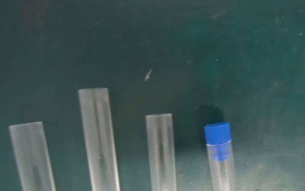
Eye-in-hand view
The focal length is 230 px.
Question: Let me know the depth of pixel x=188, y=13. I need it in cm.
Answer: It's 14.0 centimeters away.

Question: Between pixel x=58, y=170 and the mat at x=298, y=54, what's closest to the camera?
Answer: The mat at x=298, y=54 sits closer.

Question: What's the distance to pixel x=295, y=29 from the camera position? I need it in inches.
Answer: The camera is 4.9 inches from pixel x=295, y=29.

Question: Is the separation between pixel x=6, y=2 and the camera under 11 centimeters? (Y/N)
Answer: N.

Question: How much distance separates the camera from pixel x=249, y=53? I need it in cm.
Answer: Roughly 13.1 centimeters.

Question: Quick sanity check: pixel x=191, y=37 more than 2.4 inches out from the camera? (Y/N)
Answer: Y.

